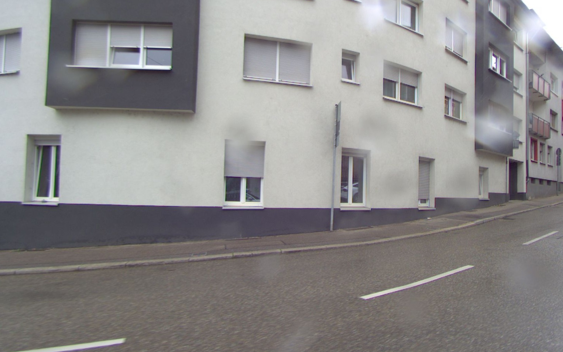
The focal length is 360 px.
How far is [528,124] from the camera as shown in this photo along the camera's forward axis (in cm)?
2224

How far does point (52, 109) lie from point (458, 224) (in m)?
13.8

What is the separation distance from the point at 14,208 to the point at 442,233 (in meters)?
13.3

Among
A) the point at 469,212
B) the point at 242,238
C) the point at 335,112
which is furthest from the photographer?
the point at 469,212

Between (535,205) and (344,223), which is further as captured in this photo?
(535,205)

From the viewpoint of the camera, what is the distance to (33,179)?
12.1 m

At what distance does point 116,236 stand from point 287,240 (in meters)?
4.98

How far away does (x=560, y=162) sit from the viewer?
28501 mm

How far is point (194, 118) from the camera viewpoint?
1125 cm

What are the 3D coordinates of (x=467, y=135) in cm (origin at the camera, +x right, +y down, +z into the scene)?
(894, -186, 1680)

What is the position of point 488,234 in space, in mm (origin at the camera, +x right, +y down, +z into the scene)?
(6169, 1670, 10345)

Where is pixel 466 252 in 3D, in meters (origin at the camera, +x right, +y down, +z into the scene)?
(4.10, 1.64, 7.71)

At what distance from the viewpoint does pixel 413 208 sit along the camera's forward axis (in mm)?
13848

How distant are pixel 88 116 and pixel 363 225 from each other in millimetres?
9267

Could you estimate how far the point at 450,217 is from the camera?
14.3 metres

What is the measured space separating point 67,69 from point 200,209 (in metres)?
5.46

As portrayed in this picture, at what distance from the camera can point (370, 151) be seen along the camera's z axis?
41.5ft

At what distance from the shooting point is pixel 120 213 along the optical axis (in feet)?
36.8

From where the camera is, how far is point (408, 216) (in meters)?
13.7

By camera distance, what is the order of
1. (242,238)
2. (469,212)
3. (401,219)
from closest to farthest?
(242,238) < (401,219) < (469,212)

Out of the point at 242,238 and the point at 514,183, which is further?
the point at 514,183

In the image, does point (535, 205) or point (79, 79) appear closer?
point (79, 79)

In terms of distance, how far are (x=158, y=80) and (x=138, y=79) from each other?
0.56 metres
